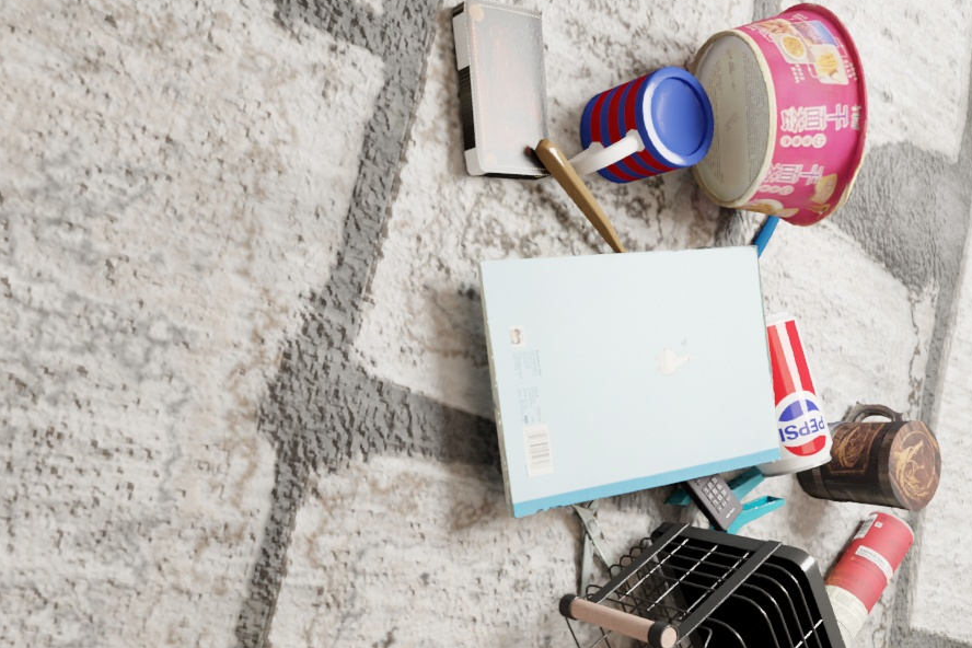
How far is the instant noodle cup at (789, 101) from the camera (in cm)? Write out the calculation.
Opposite edges: (799, 3), (799, 226)
Actual size ~ 18.1 cm
Apparent size = 226 - 3 = 223 px
Focal length ~ 1000 px
Distance from the camera = focal length * actual size / apparent size = 1000 * 18.1 / 223 = 81.2 cm
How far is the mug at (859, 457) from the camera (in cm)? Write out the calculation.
Opposite edges: (796, 474), (940, 474)
Actual size ~ 13.4 cm
Apparent size = 940 - 796 = 144 px
Distance from the camera = focal length * actual size / apparent size = 1000 * 13.4 / 144 = 93.1 cm
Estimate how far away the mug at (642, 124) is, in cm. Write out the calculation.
Opposite edges: (579, 123), (714, 123)
Actual size ~ 10.4 cm
Apparent size = 714 - 579 = 135 px
Distance from the camera = focal length * actual size / apparent size = 1000 * 10.4 / 135 = 77.0 cm
